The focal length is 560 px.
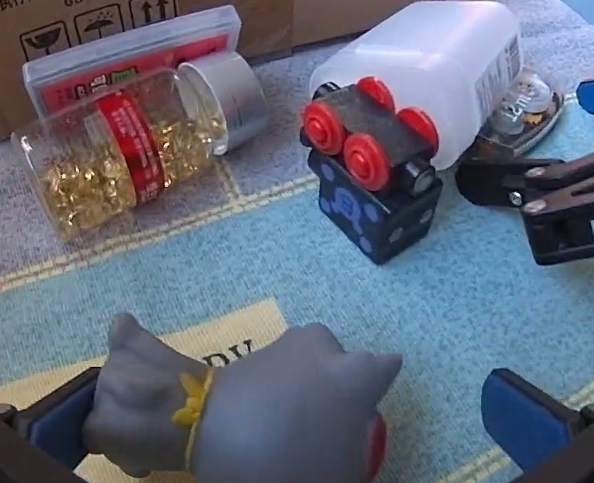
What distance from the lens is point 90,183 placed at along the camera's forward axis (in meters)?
0.18

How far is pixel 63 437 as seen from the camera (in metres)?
0.11

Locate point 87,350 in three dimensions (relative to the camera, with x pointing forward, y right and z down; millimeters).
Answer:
(175, -70, 36)

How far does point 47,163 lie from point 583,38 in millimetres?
317

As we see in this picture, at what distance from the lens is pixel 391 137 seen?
6.95 inches

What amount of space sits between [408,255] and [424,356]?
41 mm

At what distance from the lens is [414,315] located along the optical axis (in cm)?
18.8

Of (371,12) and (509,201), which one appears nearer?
(509,201)

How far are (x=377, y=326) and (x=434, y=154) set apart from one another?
0.06m

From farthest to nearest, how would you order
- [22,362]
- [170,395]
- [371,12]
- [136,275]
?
1. [371,12]
2. [136,275]
3. [22,362]
4. [170,395]

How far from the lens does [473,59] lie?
20.1cm

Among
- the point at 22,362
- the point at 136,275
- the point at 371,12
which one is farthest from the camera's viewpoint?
the point at 371,12

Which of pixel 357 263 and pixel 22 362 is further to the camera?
pixel 357 263

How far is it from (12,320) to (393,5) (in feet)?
0.77

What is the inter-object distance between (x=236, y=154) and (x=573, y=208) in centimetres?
13.6

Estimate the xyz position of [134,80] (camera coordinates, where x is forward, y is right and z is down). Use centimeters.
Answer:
(19.5, -6.0, -5.9)

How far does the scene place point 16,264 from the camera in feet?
0.64

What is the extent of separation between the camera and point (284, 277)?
0.642ft

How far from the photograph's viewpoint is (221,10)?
0.21 metres

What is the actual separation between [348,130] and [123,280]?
3.67 inches

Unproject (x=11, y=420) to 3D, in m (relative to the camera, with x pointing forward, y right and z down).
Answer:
(0.093, -0.055, 0.034)

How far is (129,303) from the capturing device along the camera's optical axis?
7.31 inches
